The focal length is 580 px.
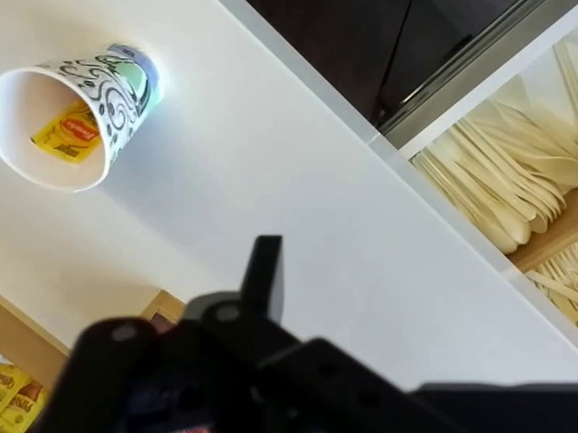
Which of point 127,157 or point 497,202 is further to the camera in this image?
point 497,202

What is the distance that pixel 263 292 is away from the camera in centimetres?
12.8

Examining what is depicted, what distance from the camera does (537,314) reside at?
0.498 metres

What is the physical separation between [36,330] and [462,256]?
1.577ft

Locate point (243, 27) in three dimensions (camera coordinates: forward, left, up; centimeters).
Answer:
(42.8, 3.4, 14.1)

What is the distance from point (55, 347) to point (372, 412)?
2.200ft

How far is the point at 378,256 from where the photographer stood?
0.508 m

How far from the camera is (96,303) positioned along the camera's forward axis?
2.081ft

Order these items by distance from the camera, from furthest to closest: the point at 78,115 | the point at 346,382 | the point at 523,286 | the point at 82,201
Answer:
the point at 82,201
the point at 523,286
the point at 78,115
the point at 346,382

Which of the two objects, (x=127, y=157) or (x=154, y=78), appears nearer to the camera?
(x=154, y=78)

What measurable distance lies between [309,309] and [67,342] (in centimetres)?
30.4

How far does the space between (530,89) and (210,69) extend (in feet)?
0.992

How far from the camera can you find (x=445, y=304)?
51.8 cm

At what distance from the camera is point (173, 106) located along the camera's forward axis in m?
0.480

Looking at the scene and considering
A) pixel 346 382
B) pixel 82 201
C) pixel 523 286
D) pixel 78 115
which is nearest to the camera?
pixel 346 382

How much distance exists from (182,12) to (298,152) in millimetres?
139

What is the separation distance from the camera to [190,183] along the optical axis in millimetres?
518

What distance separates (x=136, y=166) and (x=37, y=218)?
0.452 feet

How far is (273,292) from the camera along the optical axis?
5.20 inches

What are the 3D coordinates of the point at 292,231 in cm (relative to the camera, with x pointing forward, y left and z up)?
(51.8, -0.4, -1.3)

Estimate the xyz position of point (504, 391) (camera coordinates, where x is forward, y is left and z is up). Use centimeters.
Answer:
(9.5, -3.6, -2.9)

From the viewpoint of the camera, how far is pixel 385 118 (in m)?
0.620

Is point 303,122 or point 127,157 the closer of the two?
point 303,122
